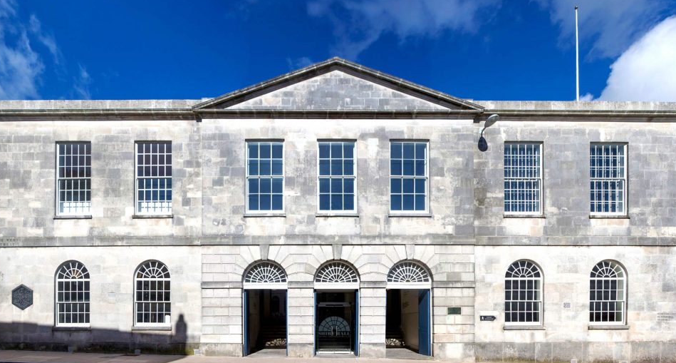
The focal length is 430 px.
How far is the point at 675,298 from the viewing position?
1574cm

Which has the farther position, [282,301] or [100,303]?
[282,301]

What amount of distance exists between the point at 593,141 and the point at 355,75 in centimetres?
925

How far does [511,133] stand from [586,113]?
2856mm

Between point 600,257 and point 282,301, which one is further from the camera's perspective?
point 282,301

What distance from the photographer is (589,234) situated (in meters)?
15.8

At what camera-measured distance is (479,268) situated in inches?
617

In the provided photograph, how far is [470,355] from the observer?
604 inches

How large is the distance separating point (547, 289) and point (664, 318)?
4435 mm

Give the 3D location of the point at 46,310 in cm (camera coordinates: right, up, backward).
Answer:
(-1050, -465, -1571)

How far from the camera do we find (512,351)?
15.5 meters

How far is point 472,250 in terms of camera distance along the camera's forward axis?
15.6 m

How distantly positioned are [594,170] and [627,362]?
7017 millimetres

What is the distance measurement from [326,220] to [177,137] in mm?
6332

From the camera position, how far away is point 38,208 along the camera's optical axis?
1591cm

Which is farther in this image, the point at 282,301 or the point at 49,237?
the point at 282,301

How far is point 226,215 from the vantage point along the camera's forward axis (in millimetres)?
15523

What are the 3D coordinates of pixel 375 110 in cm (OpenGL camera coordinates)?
(137, 259, -1567)

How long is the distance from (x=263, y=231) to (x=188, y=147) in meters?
4.21

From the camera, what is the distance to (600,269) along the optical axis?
15840 millimetres

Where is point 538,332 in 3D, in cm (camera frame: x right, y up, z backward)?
(721, -544, -1551)
